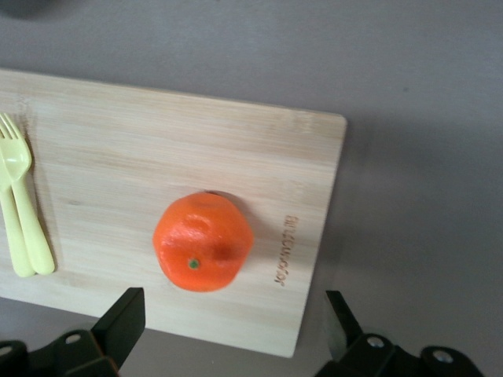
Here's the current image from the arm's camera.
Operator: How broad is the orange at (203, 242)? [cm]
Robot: 6.9 centimeters
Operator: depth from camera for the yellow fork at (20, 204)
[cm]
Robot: 27.5 centimeters
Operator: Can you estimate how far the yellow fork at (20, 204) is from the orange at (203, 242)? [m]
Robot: 0.190 meters
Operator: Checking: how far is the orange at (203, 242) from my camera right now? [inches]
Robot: 8.3 inches
